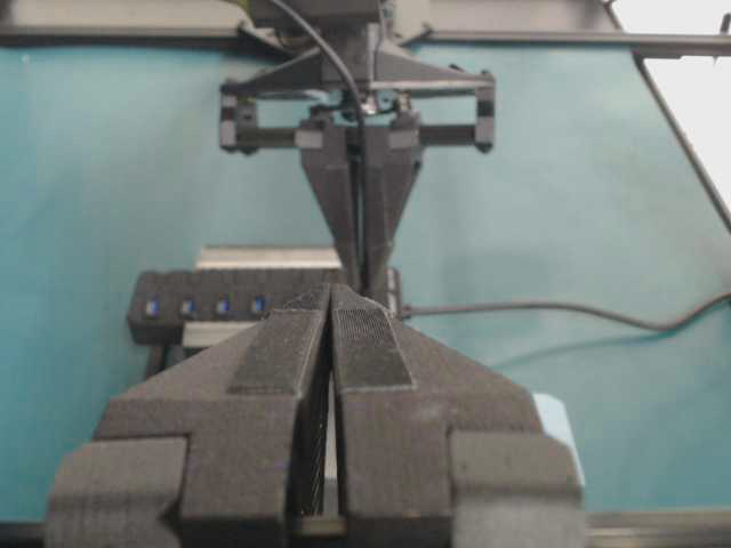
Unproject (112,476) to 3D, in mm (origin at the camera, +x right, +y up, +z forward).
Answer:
(-26, -22, 78)

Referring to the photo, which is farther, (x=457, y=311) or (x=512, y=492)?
(x=457, y=311)

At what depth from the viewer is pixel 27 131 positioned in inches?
24.53

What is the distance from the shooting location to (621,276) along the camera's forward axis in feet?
1.688

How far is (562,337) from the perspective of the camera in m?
0.474

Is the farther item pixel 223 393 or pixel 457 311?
pixel 457 311

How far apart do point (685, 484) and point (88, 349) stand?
1.195 ft

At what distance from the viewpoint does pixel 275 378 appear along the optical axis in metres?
0.097

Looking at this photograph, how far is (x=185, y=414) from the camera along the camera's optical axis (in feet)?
0.283

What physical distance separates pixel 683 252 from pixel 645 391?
0.452 ft

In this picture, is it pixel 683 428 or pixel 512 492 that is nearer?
pixel 512 492

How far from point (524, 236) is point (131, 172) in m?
0.314

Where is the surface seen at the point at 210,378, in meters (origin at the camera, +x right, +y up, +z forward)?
(-0.019, -0.014, 0.097)

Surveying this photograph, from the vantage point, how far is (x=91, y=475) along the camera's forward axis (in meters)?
0.079

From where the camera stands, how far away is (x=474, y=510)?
7.4 cm

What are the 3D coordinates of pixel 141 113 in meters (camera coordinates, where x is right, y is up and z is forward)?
(-0.187, 0.139, 0.644)

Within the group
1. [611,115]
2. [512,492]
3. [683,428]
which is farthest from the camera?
[611,115]

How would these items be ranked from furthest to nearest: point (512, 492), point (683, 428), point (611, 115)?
point (611, 115)
point (683, 428)
point (512, 492)

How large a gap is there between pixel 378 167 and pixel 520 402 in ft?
0.878

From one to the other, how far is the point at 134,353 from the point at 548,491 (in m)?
0.416

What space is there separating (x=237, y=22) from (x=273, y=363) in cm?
72.1

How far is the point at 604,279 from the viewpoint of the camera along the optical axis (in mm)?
512

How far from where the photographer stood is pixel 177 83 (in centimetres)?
67.9
